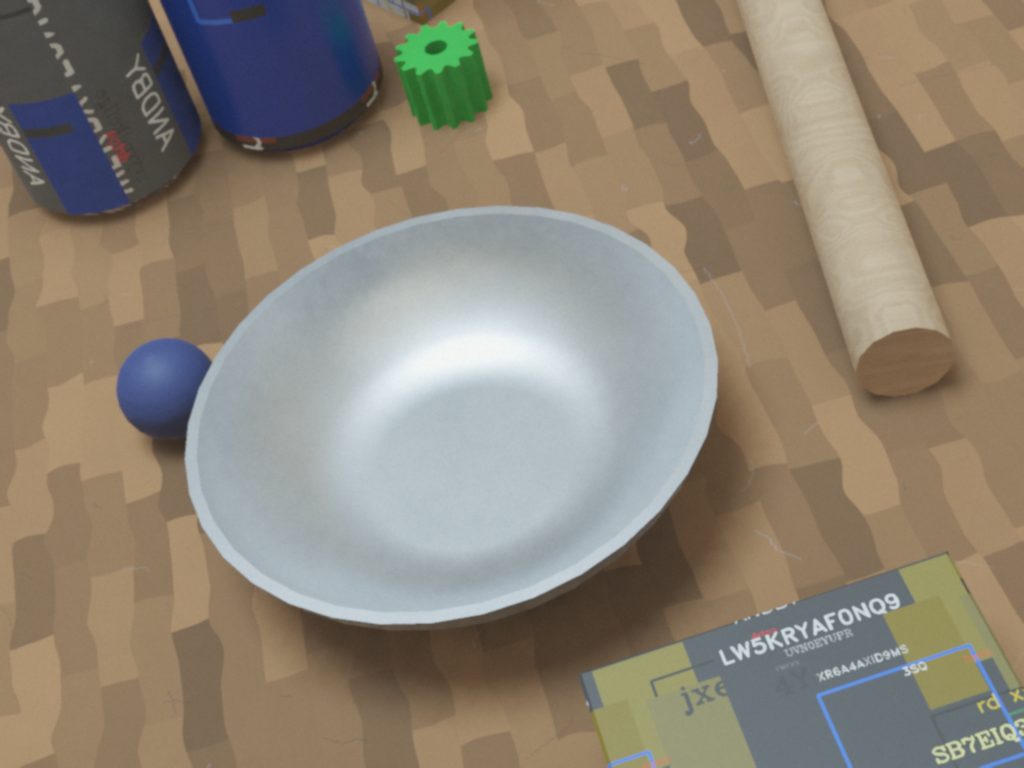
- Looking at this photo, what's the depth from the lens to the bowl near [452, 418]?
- 0.430 meters
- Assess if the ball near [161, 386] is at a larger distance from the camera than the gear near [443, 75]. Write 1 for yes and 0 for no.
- 0
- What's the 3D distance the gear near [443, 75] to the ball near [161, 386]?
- 0.142 meters
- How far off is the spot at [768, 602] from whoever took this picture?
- 0.376 meters
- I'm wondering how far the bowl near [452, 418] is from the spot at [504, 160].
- 0.109 meters
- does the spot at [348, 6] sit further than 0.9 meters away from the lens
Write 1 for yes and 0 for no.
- 0
